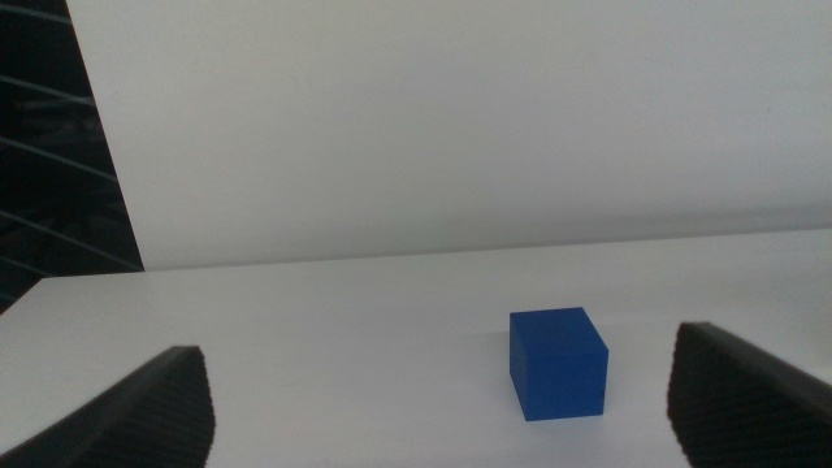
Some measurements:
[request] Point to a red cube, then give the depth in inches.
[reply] no red cube visible
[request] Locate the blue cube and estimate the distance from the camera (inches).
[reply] 558,362, 14.0 inches
